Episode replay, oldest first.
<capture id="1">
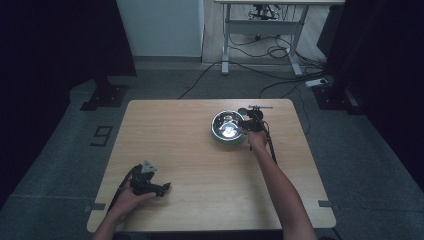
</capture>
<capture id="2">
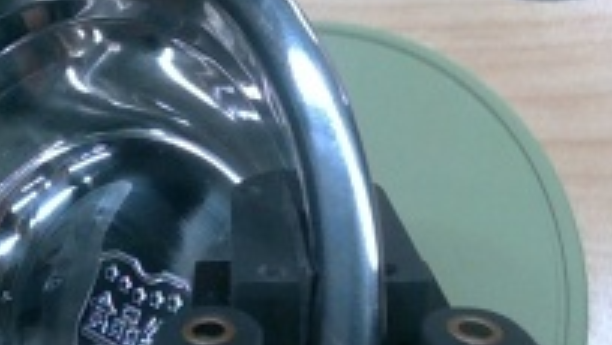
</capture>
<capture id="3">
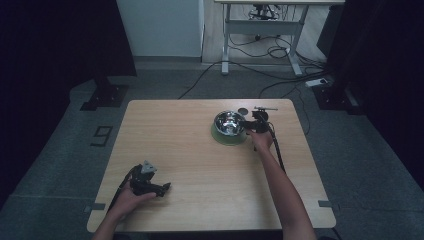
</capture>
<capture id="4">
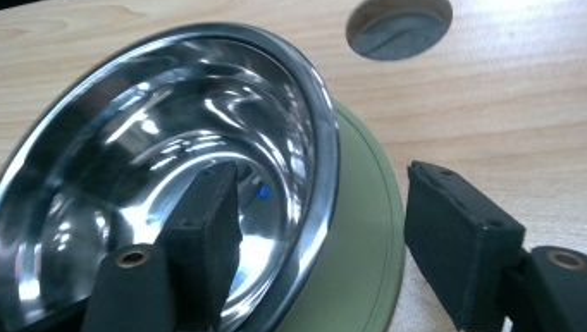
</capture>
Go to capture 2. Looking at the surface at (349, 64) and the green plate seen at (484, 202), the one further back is the surface at (349, 64).
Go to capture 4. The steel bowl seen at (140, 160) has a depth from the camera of 0.174 metres.
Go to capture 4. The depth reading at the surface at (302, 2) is 0.209 metres.
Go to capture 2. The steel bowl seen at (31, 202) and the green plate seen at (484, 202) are 0.112 metres apart.
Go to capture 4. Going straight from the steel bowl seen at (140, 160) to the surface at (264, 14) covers 0.109 metres.
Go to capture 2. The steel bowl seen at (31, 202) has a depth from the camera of 0.164 metres.
